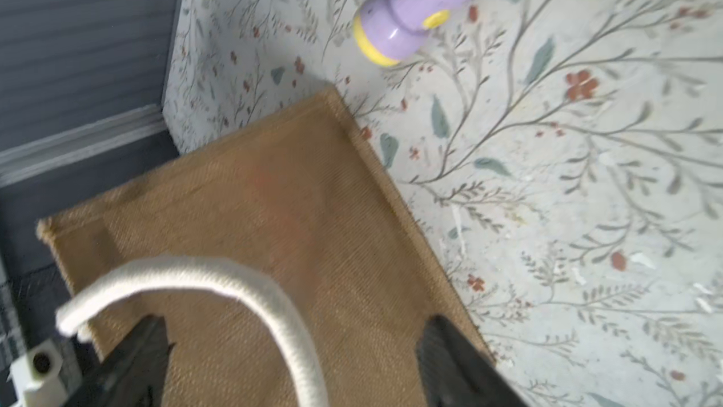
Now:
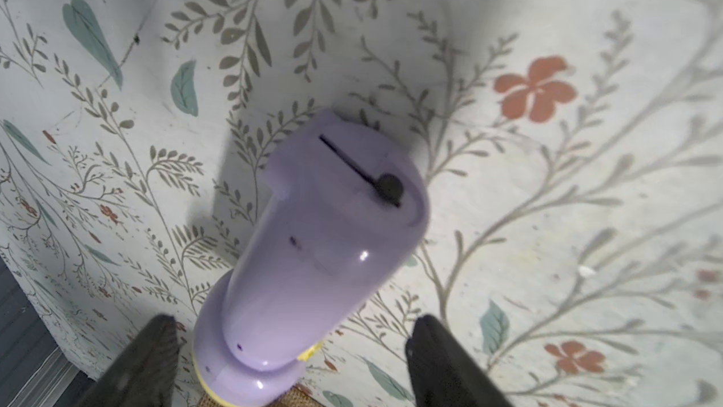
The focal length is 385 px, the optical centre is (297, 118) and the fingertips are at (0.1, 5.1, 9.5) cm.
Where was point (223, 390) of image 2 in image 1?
[371, 28]
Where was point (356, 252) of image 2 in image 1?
out of view
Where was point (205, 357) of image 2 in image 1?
[373, 7]
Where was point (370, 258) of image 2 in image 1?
out of view
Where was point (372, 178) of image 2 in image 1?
out of view
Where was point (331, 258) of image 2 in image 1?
out of view
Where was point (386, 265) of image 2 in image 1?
out of view
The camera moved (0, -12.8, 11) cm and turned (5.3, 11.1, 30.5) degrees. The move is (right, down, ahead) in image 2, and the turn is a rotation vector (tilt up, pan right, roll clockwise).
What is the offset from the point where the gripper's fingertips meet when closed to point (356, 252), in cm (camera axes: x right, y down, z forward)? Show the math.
Same point in image 1: out of view, so can't triangulate
Estimated depth ≈ 8.2 cm
Right of the camera ≈ 1.3 cm
Down from the camera ≈ 2.7 cm
Offset = (right, down, depth) − fingertips = (1.3, 2.7, 8.2) − (0.1, 5.1, 9.5) = (1.2, -2.4, -1.3) cm
Between the fingers? no
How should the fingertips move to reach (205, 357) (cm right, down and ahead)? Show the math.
Same point in image 1: (373, 7)
Lens distortion: small, but non-square pixels can throw off triangulation
Estimated depth ≈ 13.9 cm
Right of the camera ≈ -3.3 cm
Down from the camera ≈ 8.1 cm
Offset = (right, down, depth) − fingertips = (-3.3, 8.1, 13.9) − (0.1, 5.1, 9.5) = (-3.4, 3.0, 4.4) cm
Between the fingers? no
